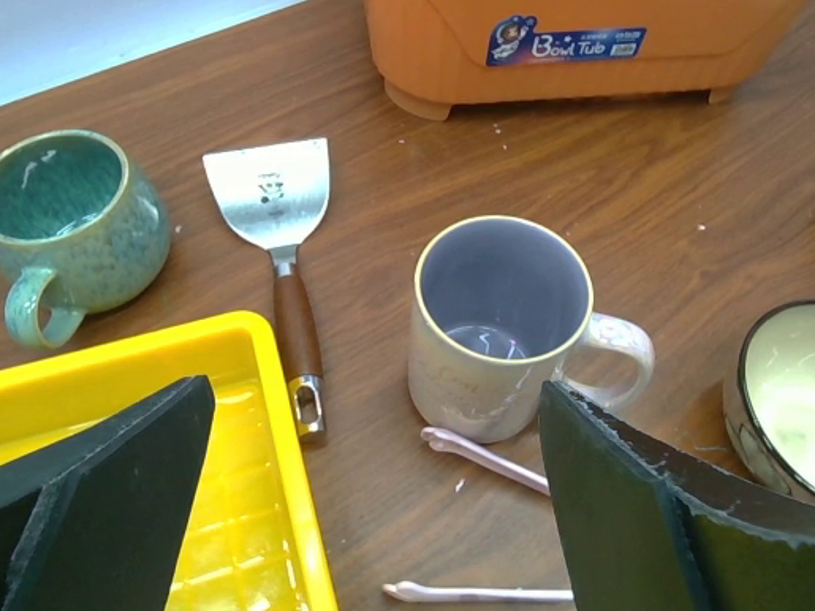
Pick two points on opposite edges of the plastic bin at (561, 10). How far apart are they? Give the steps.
Actual size ≈ 33.1 cm
Edges: (366, 13), (798, 13)
Size in pixels = 798 − 366 = 432 px
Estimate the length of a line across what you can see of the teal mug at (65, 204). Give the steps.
Actual size ≈ 11.7 cm
Edges: (44, 135), (99, 310)
Size in pixels = √((99 − 44)² + (310 − 135)²) = 183 px
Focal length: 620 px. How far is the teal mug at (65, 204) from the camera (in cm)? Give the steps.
Distance = focal length × actual size / size in pixels = 620 × 11.7 / 183 = 39.6 cm
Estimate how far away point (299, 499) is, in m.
0.29
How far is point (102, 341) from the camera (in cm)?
40.2
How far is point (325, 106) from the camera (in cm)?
52.9
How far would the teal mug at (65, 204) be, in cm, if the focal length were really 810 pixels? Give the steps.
Distance = focal length × actual size / size in pixels = 810 × 11.7 / 183 = 51.8 cm
